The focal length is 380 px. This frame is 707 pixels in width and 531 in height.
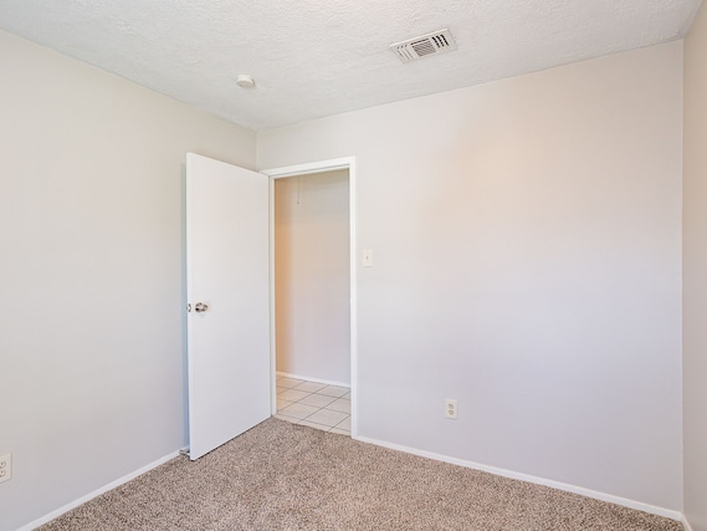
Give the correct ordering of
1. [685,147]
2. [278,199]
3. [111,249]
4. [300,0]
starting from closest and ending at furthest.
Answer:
[300,0] < [685,147] < [111,249] < [278,199]

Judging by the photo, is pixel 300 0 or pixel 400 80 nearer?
pixel 300 0

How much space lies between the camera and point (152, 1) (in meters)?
1.50

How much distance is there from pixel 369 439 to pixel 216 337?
1.27m

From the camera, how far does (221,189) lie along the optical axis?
262 centimetres

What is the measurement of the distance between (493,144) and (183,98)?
6.48 feet

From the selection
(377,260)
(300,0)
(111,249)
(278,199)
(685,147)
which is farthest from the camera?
(278,199)

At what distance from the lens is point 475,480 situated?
218 cm

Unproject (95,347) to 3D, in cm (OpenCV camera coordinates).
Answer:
(-139, 44, 203)

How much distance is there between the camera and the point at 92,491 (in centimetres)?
201

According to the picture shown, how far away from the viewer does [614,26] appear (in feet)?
5.61

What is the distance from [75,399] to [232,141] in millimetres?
1983

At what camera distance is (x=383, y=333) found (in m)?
2.60

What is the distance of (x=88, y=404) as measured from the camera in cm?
200

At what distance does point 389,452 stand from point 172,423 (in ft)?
4.71

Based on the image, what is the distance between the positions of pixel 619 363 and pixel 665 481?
0.59 m

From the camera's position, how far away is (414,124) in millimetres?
2468

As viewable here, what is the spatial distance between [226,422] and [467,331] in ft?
5.78

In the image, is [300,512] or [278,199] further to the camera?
[278,199]

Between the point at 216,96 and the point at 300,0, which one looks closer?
the point at 300,0

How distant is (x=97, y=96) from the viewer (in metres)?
2.03

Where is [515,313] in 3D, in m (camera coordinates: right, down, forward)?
(0.93, 0.28, 2.19)

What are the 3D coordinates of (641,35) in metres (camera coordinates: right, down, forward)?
(1.33, -1.06, 1.78)
